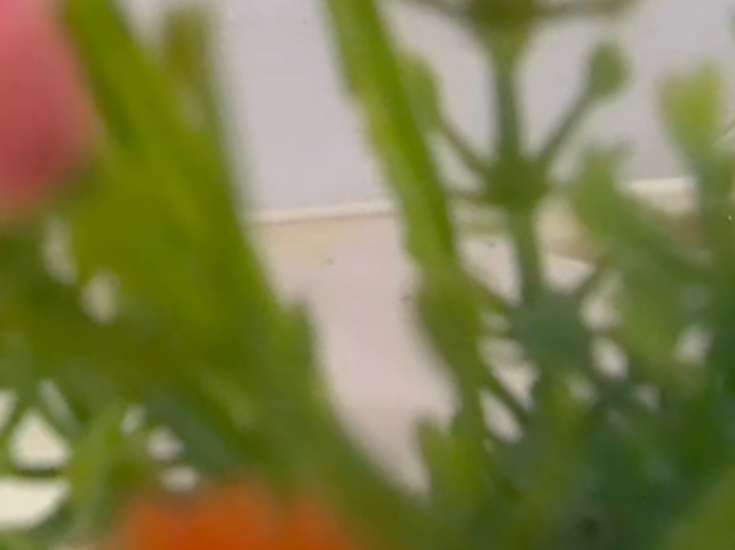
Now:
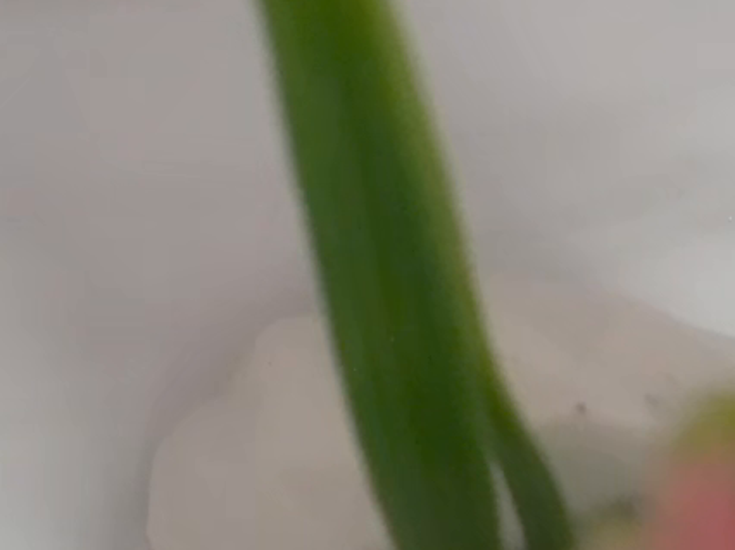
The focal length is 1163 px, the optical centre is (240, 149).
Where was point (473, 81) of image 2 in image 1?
out of view
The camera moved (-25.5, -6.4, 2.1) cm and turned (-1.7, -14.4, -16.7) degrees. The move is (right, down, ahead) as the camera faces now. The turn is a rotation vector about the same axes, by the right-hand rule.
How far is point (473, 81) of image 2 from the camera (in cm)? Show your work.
Same point in image 1: out of view, so can't triangulate
Estimated depth ≈ 18.7 cm
